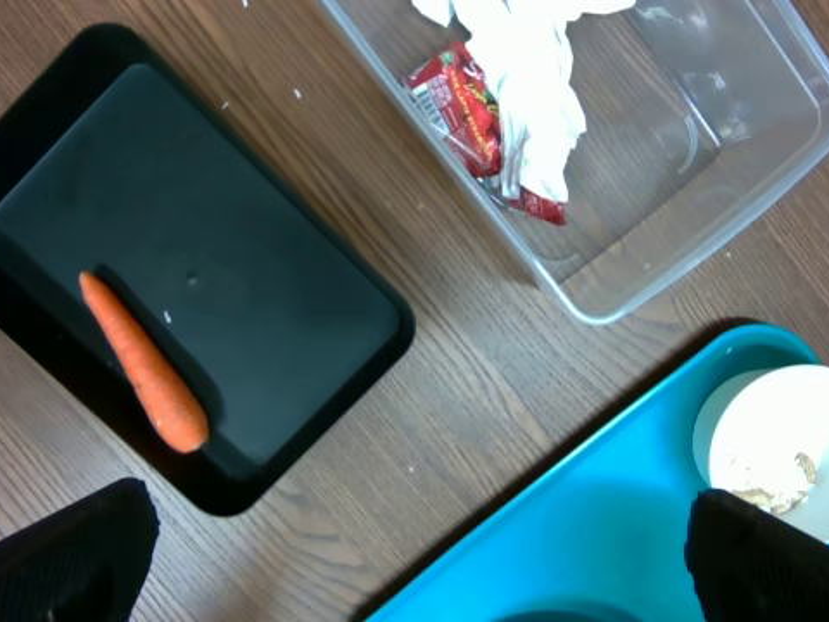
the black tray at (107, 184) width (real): 19.7 centimeters
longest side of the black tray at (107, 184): 28.6 centimeters
